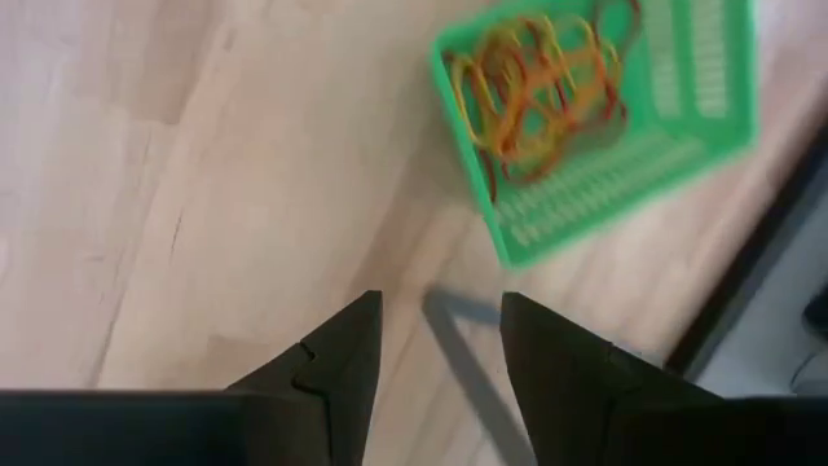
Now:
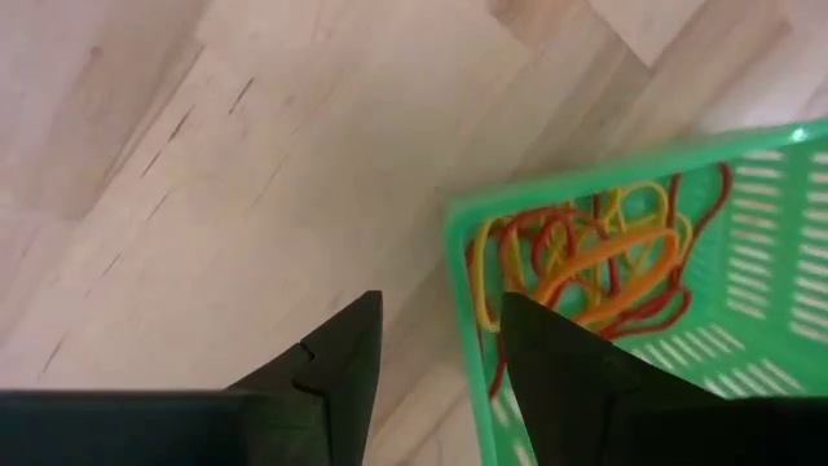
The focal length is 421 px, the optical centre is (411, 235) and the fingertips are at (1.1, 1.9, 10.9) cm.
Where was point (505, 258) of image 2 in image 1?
[478, 94]
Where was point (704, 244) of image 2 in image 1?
[630, 63]
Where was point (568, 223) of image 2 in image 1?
[519, 58]
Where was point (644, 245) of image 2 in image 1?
[581, 69]
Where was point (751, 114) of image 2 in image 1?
out of view
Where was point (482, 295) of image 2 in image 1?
[468, 125]
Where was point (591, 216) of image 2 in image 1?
[535, 50]
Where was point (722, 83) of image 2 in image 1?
out of view
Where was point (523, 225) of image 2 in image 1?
[485, 66]
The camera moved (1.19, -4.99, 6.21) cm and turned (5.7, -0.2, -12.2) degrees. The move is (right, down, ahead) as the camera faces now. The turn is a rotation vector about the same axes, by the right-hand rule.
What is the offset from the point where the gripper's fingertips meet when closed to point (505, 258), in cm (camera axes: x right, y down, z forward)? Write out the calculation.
In image 1: (478, 94)
Lens distortion: small
Corrected for the turn = (478, 94) rotated by (-5.7, 0.2, 12.2) degrees = (501, 156)
Disparity in y = 156 - 258 = -102 px
Pixels from centre = 156 - 235 = -79 px
Depth = (focal length × move down - pixels from centre × move ahead) / disparity = (421 × (-4.99) - (-79) × 6.21) / (-102) = (-2100.79 - (-490.59)) / (-102) = -1610.2 / (-102) = 15.8 cm
Right of the camera = (x - centre x) × depth / focal length = (505 - 411) × 15.8 / 421 = 3.5 cm
Down from the camera = (y - centre y) × depth / focal length = (258 - 235) × 15.8 / 421 = 0.9 cm
From the fingertips = (right, down, depth) - fingertips = (3.5, 0.9, 15.8) - (1.1, 1.9, 10.9) = (2.4, -1.0, 4.9) cm
Between the fingers? no
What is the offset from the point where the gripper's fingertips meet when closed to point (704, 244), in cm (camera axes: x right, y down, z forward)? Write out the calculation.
In image 1: (630, 63)
Lens distortion: small
Corrected for the turn = (630, 63) rotated by (-5.7, 0.2, 12.2) degrees = (652, 158)
Disparity in y = 158 - 244 = -86 px
Pixels from centre = 158 - 235 = -77 px
Depth = (focal length × move down - pixels from centre × move ahead) / disparity = (421 × (-4.99) - (-77) × 6.21) / (-86) = (-2100.79 - (-478.17)) / (-86) = -1622.62 / (-86) = 18.9 cm
Right of the camera = (x - centre x) × depth / focal length = (704 - 411) × 18.9 / 421 = 13.2 cm
Down from the camera = (y - centre y) × depth / focal length = (244 - 235) × 18.9 / 421 = 0.4 cm
From the fingertips = (right, down, depth) - fingertips = (13.2, 0.4, 18.9) - (1.1, 1.9, 10.9) = (12.1, -1.5, 8.0) cm
Between the fingers? no
